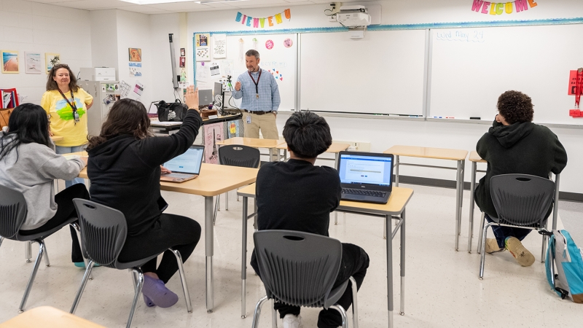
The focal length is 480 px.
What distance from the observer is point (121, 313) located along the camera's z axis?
109 inches

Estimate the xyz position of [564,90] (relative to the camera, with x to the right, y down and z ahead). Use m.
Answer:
(3.00, -0.81, 5.25)

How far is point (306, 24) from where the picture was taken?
6.56m

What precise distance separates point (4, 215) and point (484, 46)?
16.7 ft

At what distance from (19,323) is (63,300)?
186cm

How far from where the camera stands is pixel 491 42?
18.1 feet

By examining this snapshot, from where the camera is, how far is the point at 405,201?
2.54 meters

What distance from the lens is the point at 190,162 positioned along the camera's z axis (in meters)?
3.06

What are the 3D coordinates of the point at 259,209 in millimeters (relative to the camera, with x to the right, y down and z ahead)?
(-140, 201, 2107)

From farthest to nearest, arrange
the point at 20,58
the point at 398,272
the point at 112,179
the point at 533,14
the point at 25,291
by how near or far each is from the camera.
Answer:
1. the point at 20,58
2. the point at 533,14
3. the point at 398,272
4. the point at 25,291
5. the point at 112,179

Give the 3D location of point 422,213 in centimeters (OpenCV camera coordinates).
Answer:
(134, 50, 488)

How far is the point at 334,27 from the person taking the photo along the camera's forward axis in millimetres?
6367

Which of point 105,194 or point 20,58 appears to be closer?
point 105,194

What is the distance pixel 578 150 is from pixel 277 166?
15.0 feet

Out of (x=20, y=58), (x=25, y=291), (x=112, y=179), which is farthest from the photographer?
(x=20, y=58)

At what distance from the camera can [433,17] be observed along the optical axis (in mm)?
5781

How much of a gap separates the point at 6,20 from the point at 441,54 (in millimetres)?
5505

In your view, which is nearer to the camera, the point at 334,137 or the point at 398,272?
the point at 398,272

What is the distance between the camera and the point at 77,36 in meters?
7.14

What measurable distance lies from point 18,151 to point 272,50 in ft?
15.1

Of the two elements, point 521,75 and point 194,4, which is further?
point 194,4

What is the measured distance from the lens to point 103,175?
2.44m

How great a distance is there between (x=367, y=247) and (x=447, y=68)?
2931 millimetres
